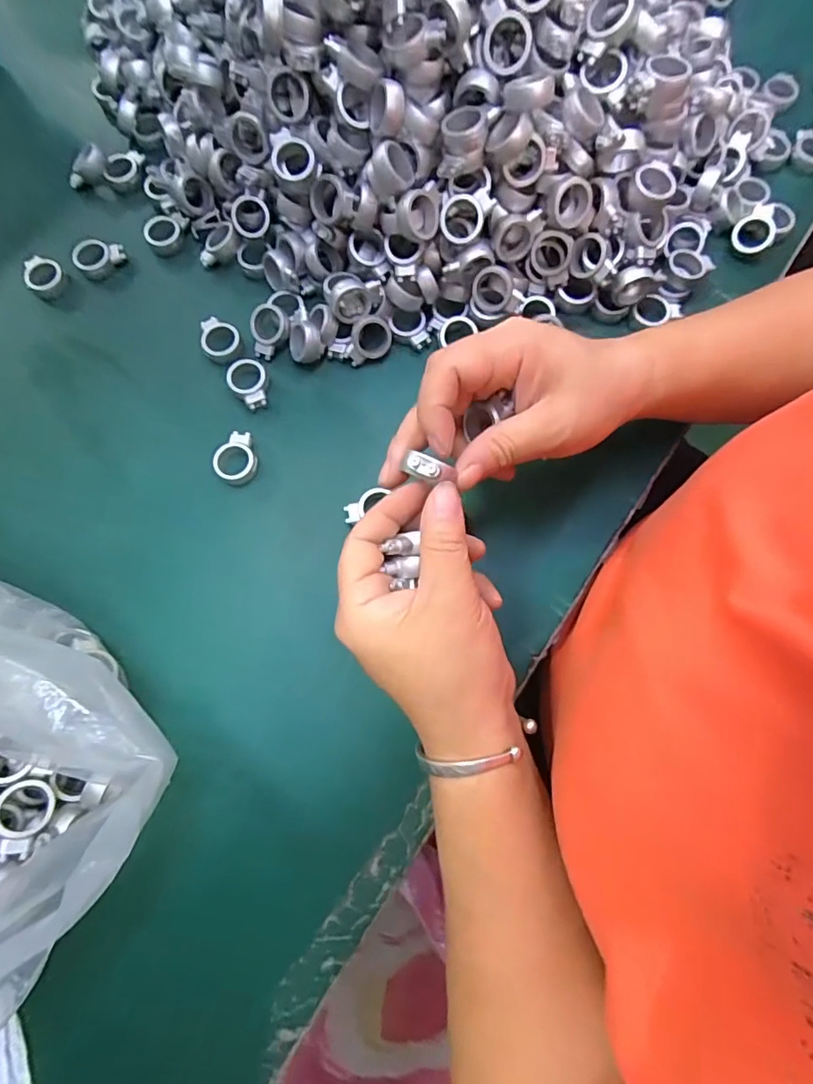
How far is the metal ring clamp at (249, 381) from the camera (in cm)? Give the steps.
Endpoints: (252, 359), (252, 411)
True span: about 3.5 cm
Apparent span = 411 - 359 = 52 px
Focal length: about 510 px
Distance from the camera = focal length * true span / apparent span = 510 * 3.5 / 52 = 34.3 cm
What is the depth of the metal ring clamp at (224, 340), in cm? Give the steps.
Endpoints: (217, 318), (217, 363)
True span: about 3.1 cm
Apparent span = 363 - 318 = 45 px
Distance from the camera = focal length * true span / apparent span = 510 * 3.1 / 45 = 35.1 cm
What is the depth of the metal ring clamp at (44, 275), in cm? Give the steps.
Endpoints: (45, 257), (45, 300)
True span: about 3.1 cm
Apparent span = 300 - 257 = 43 px
Distance from the camera = focal length * true span / apparent span = 510 * 3.1 / 43 = 36.8 cm
